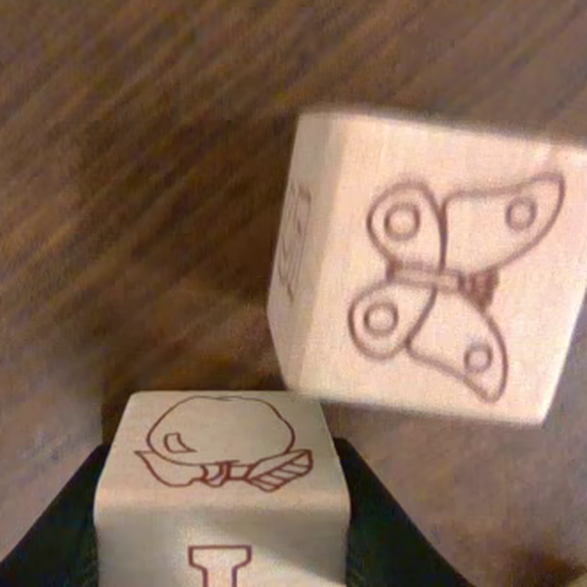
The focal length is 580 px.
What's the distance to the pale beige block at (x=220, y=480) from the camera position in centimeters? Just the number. 7
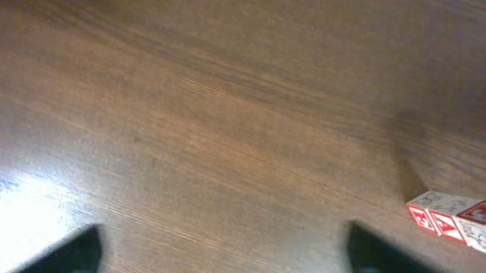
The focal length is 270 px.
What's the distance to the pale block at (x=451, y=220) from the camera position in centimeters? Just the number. 23
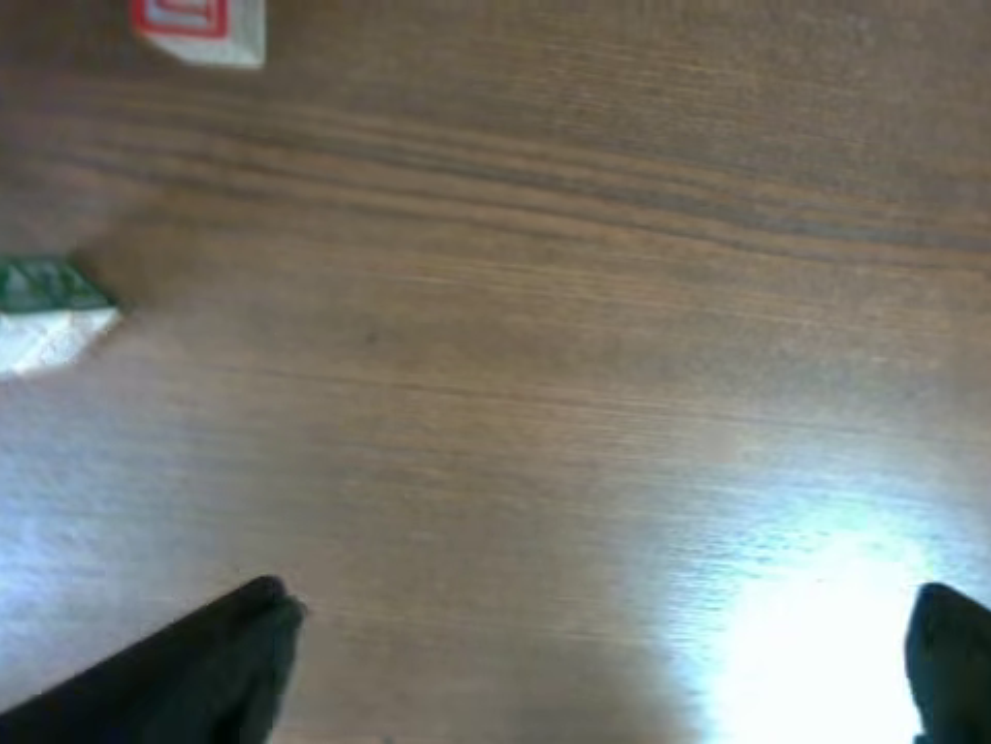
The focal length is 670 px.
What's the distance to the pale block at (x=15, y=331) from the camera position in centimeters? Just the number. 22
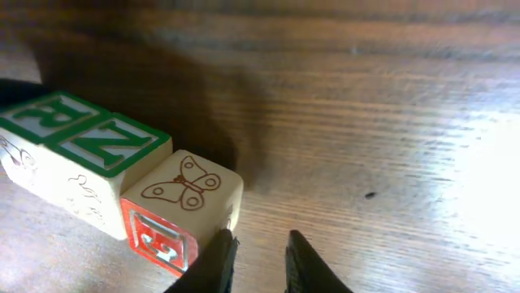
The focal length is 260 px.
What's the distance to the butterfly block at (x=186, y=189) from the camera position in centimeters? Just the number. 9
